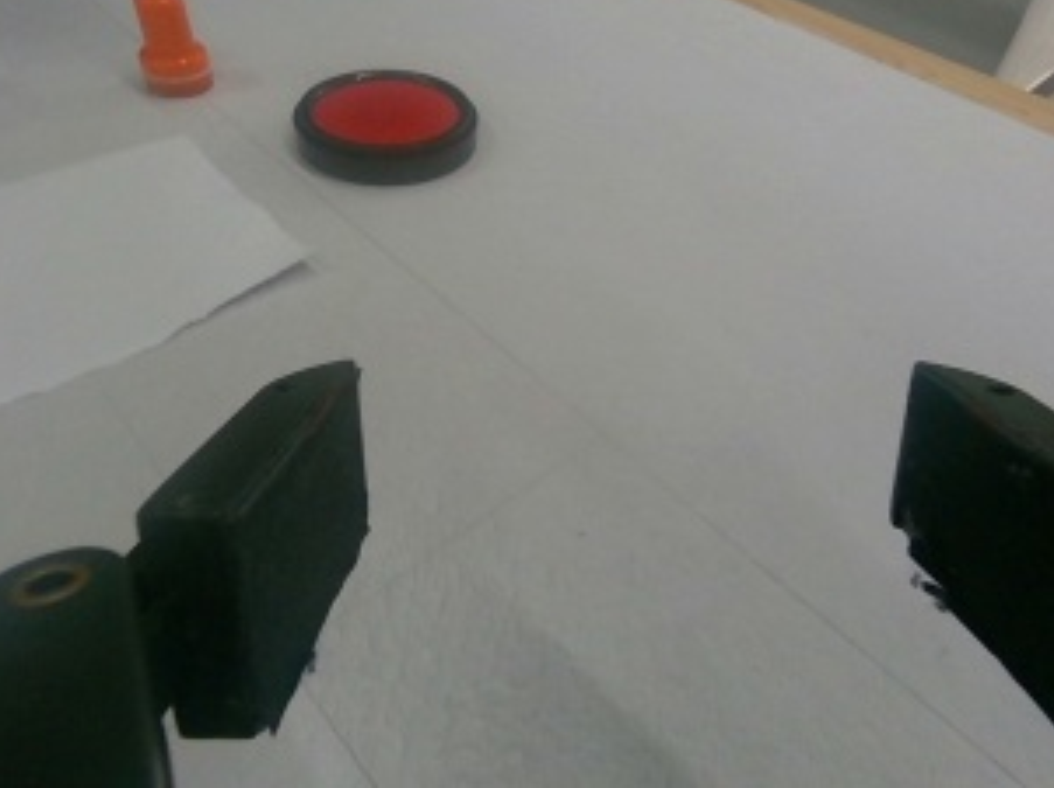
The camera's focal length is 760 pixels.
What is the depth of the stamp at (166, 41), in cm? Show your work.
Physical span: about 2.1 cm
Endpoints: (142, 44), (197, 38)
Apparent span = sqrt((197 - 142)^2 + (44 - 38)^2) = 55 px
Distance = focal length * physical span / apparent span = 760 * 2.1 / 55 = 29.0 cm
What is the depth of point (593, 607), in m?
0.164
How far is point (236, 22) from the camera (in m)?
0.361
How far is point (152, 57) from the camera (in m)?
0.299
